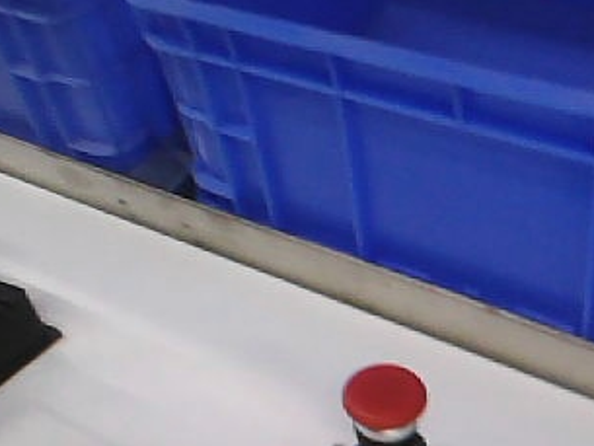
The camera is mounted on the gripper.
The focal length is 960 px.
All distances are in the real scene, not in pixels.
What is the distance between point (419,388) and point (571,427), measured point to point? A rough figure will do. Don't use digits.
twelve centimetres

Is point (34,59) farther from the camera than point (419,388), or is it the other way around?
point (34,59)

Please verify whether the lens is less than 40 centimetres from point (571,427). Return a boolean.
false

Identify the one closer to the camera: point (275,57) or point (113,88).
point (275,57)

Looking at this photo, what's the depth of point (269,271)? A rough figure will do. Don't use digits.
sixty-two centimetres

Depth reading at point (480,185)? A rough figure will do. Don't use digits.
forty-eight centimetres

